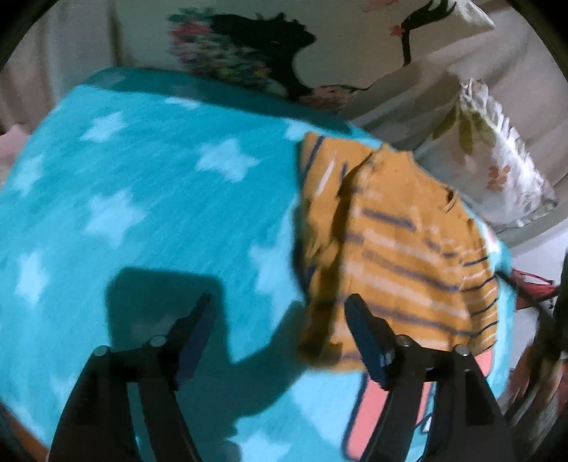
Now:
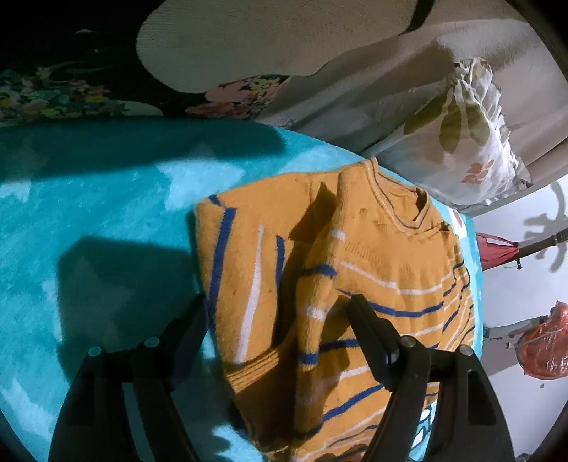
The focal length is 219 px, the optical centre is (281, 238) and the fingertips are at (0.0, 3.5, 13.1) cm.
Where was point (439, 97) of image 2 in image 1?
[452, 110]
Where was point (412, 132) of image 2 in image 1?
[438, 137]
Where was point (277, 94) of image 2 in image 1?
[349, 101]
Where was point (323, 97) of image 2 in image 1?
[378, 111]
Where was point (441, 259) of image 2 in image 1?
[464, 237]
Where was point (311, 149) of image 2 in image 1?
[367, 138]
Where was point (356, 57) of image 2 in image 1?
[396, 83]
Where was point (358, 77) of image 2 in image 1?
[400, 98]
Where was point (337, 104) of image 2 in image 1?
[389, 119]
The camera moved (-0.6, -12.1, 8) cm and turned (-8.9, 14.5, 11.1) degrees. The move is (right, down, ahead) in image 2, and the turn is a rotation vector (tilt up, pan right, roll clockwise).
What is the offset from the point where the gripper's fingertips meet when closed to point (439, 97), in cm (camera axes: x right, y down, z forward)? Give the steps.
Match in image 1: (452, 110)
Lens distortion: too large to triangulate
Estimated depth ≈ 14.4 cm
Right of the camera ≈ 16.2 cm
Down from the camera ≈ -14.3 cm
From the fingertips = (right, down, depth) - fingertips = (16.2, -14.3, 14.4) - (0.0, 3.5, 13.1) = (16.2, -17.8, 1.3) cm
Between the fingers? no
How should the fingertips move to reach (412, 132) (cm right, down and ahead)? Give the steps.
Match in image 1: (438, 137)
Lens distortion: too large to triangulate
Estimated depth ≈ 20.2 cm
Right of the camera ≈ 15.5 cm
Down from the camera ≈ -12.4 cm
From the fingertips = (right, down, depth) - fingertips = (15.5, -12.4, 20.2) - (0.0, 3.5, 13.1) = (15.5, -15.9, 7.1) cm
Between the fingers? no
